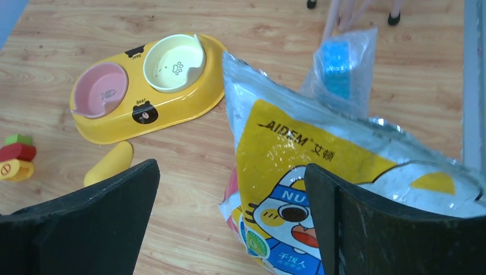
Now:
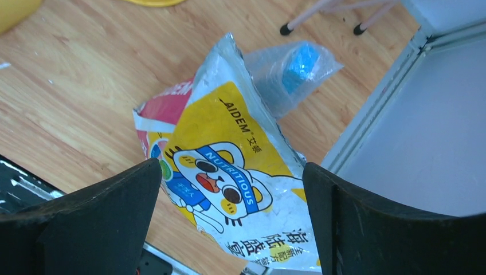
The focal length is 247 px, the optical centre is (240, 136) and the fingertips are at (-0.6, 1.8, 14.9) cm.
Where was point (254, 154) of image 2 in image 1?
[331, 164]
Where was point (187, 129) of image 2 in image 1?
[248, 176]
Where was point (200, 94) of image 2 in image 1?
[240, 131]
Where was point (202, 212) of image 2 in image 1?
out of view
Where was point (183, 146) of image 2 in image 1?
[256, 199]
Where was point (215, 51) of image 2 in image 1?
[228, 81]
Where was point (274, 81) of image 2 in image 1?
[322, 96]
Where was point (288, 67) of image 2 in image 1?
[323, 71]
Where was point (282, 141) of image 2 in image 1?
[351, 124]
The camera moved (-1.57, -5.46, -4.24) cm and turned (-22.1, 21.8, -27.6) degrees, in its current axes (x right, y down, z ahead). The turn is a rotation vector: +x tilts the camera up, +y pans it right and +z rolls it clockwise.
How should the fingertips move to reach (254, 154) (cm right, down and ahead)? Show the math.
In image 1: (331, 164)
Lens distortion: small
Corrected for the turn = (331, 164) rotated by (22.1, -21.8, 27.6) degrees = (236, 86)
Parallax in y = 86 - 154 = -68 px
Pixels from centre = 86 - 136 = -50 px
Depth = (focal length · move down - pixels from centre · move ahead) / parallax = (247 · (-5.46) - (-50) · (-4.24)) / (-68) = (-1348.62 - 212) / (-68) = -1560.62 / (-68) = 23.0 cm
Right of the camera = (x - centre x) · depth / focal length = (254 - 240) · 23.0 / 247 = 1.3 cm
Down from the camera = (y - centre y) · depth / focal length = (154 - 136) · 23.0 / 247 = 1.7 cm
From the fingertips = (right, down, depth) - fingertips = (1.3, 1.7, 23.0) - (-0.6, 1.8, 14.9) = (1.9, -0.1, 8.1) cm
Would the fingertips close on that exact spot? no
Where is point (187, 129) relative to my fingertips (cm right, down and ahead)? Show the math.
In image 1: (248, 176)
Lens distortion: small
Corrected for the turn = (248, 176) rotated by (22.1, -21.8, 27.6) degrees = (155, 56)
Parallax in y = 56 - 129 = -73 px
Pixels from centre = 56 - 136 = -80 px
Depth = (focal length · move down - pixels from centre · move ahead) / parallax = (247 · (-5.46) - (-80) · (-4.24)) / (-73) = (-1348.62 - 339.2) / (-73) = -1687.82 / (-73) = 23.1 cm
Right of the camera = (x - centre x) · depth / focal length = (187 - 240) · 23.1 / 247 = -5.0 cm
Down from the camera = (y - centre y) · depth / focal length = (129 - 136) · 23.1 / 247 = -0.7 cm
From the fingertips = (right, down, depth) - fingertips = (-5.0, -0.7, 23.1) - (-0.6, 1.8, 14.9) = (-4.4, -2.5, 8.2) cm
Would the fingertips close on that exact spot? no
